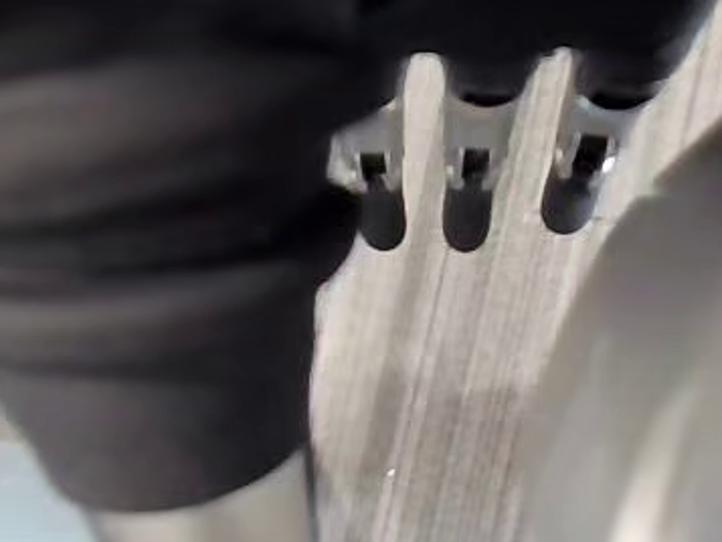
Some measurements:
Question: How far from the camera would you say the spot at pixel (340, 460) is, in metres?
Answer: About 0.589 metres.

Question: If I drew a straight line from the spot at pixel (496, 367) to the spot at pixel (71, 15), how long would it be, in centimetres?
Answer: About 52.6 centimetres.

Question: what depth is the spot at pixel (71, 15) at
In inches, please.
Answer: About 1.8 inches.

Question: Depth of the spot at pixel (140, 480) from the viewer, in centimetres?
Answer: About 5.6 centimetres.

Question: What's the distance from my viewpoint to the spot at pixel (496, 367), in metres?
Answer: About 0.543 metres.

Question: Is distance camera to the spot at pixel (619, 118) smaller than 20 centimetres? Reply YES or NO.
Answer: YES.

